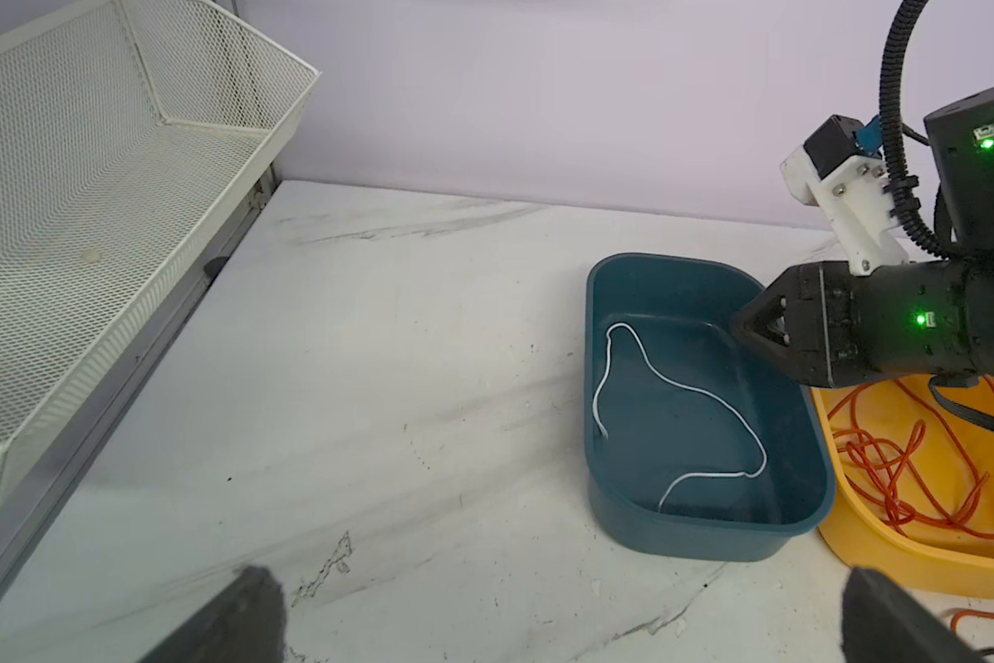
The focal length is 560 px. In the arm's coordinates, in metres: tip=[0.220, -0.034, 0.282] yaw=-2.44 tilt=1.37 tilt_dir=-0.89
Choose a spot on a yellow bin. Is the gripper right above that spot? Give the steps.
Yellow bin: at (940, 559)
Spot straight below the gripper: below the image
Error right in the image: about 0.245 m
Error up in the image: about 0.121 m
Image right, in the arm's axes = (cos(yaw), sin(yaw)) = (cos(-2.44), sin(-2.44)) = (-0.764, -0.645)
Image up, in the arm's axes = (-sin(yaw), cos(yaw)) = (0.645, -0.764)
Move = error right * image right + error up * image up = 0.245 * (-0.764, -0.645) + 0.121 * (0.645, -0.764) = (-0.109, -0.250) m
Goal = tip + move = (0.220, -0.034) + (-0.109, -0.250) = (0.111, -0.284) m
Length of the move = sqrt((-0.109)^2 + (-0.250)^2) = 0.273 m
Lined up (within 0.02 m)? 0.273 >= 0.02, so no
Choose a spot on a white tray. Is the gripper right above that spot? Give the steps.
White tray: at (10, 199)
Spot straight below the gripper: below the image
Error right in the image: about -0.312 m
Error up in the image: about 0.244 m
Image right, in the arm's axes = (cos(yaw), sin(yaw)) = (cos(-2.44), sin(-2.44)) = (-0.764, -0.645)
Image up, in the arm's axes = (-sin(yaw), cos(yaw)) = (0.645, -0.764)
Move = error right * image right + error up * image up = -0.312 * (-0.764, -0.645) + 0.244 * (0.645, -0.764) = (0.396, 0.015) m
Goal = tip + move = (0.220, -0.034) + (0.396, 0.015) = (0.616, -0.019) m
Length of the move = sqrt(0.396^2 + 0.015^2) = 0.396 m
Lined up (within 0.02 m)? 0.396 >= 0.02, so no
